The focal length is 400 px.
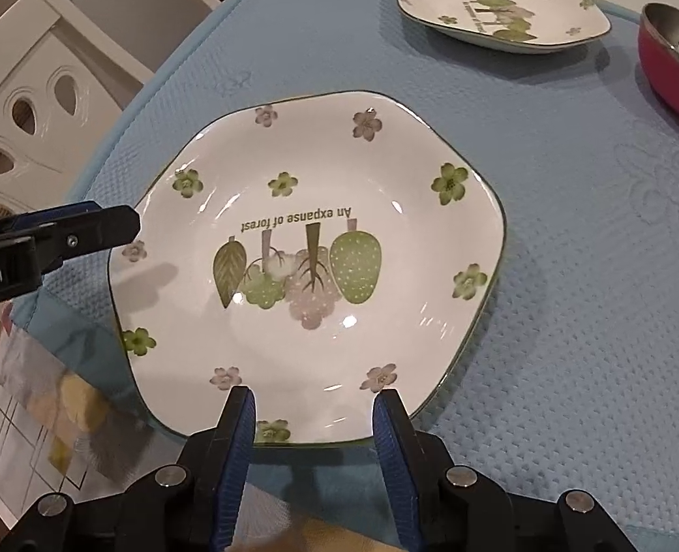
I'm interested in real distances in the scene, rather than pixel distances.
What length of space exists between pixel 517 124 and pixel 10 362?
0.37m

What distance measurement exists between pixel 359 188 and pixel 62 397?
0.686 feet

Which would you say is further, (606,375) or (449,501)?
(606,375)

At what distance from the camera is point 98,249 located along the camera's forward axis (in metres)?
0.15

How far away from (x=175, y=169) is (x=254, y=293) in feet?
0.28

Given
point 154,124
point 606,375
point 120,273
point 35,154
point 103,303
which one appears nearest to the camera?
point 606,375

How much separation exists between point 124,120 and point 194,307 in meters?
0.22

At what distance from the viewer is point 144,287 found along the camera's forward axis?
0.18 m

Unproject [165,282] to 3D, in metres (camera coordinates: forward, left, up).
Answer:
(0.189, 0.087, -0.003)

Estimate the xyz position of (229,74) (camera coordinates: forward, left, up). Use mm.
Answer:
(291, 86, 165)

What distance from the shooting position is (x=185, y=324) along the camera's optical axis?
18.1 centimetres

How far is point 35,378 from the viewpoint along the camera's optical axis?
200 millimetres

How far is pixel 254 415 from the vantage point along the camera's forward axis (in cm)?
11.1

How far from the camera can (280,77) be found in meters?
0.28

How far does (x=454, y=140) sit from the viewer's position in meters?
0.22

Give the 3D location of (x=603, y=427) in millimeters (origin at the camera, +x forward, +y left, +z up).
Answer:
(139, -117, -63)

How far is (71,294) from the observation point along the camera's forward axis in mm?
220

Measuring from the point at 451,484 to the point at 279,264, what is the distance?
0.14 meters

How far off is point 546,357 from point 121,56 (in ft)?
1.72

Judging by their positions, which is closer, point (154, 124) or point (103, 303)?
point (103, 303)

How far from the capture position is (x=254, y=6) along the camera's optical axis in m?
0.35

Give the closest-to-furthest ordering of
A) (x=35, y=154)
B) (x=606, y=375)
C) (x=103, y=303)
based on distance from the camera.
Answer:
(x=606, y=375)
(x=103, y=303)
(x=35, y=154)

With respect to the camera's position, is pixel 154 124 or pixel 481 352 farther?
pixel 154 124
